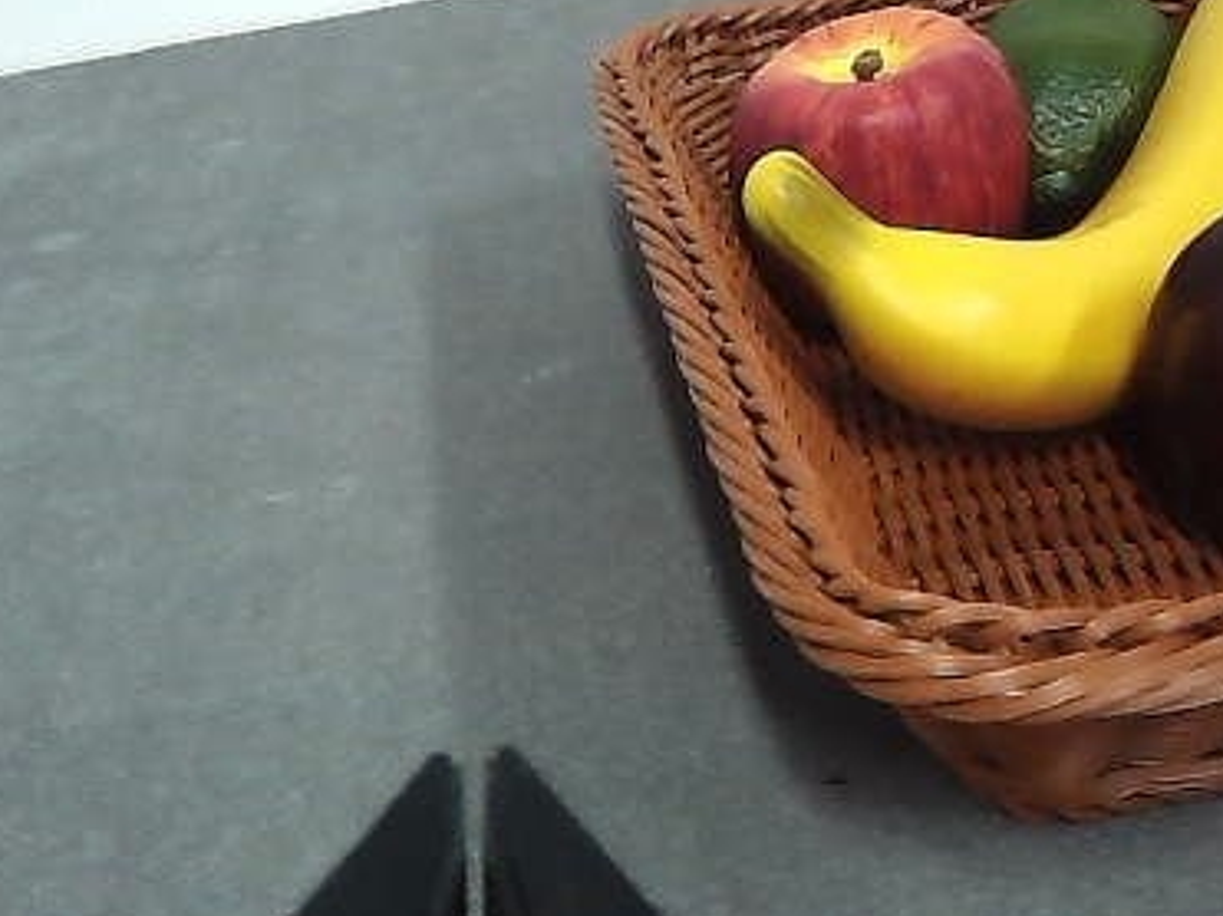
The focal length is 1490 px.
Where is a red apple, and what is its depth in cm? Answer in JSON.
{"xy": [894, 97], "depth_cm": 33.1}
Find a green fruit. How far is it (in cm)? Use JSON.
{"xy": [1086, 41], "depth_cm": 37.1}
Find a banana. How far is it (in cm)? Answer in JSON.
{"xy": [997, 334], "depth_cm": 29.4}
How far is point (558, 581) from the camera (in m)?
0.328
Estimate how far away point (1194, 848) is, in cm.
24.5
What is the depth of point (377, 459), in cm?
38.1
